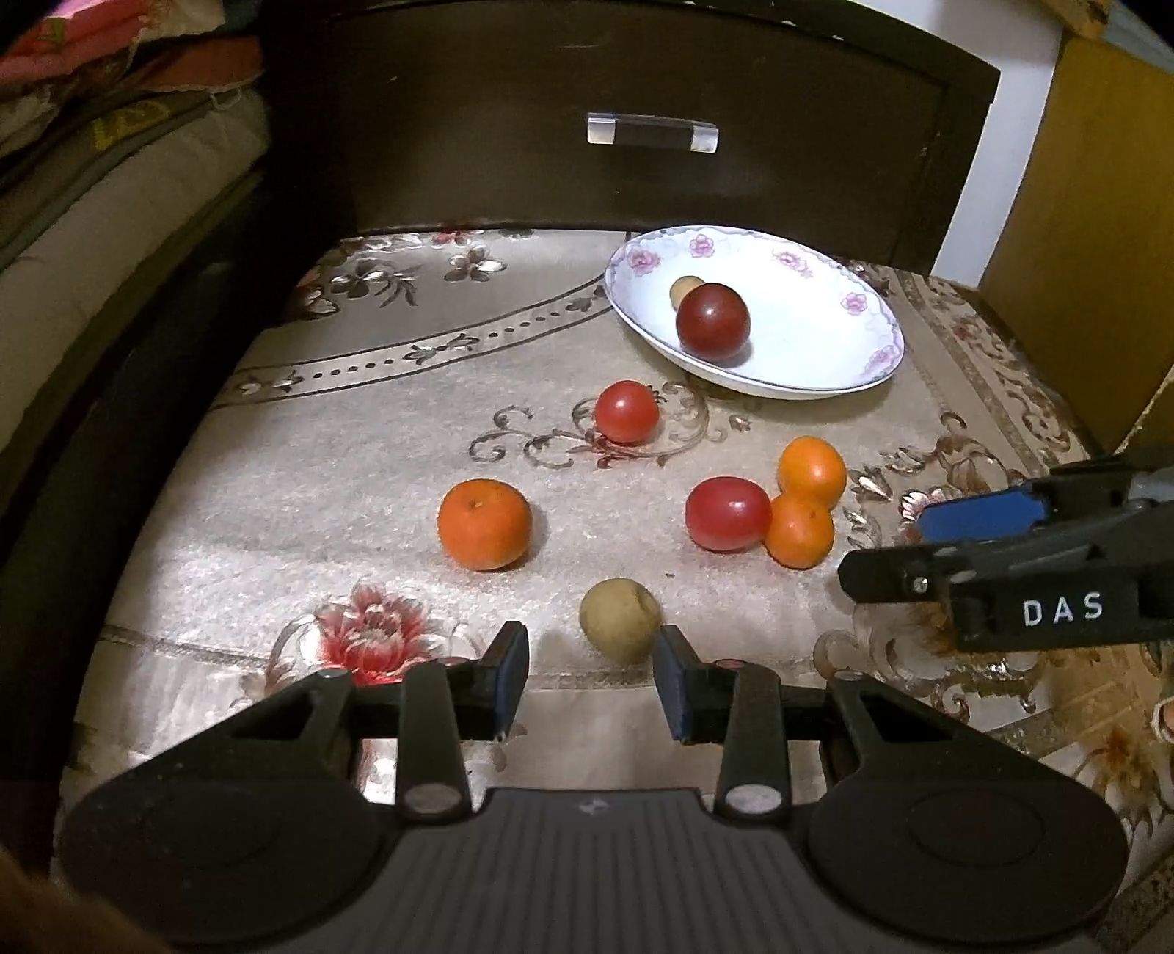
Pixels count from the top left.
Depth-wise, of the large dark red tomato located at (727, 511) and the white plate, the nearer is the large dark red tomato.
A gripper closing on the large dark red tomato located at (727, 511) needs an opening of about 0.034 m.
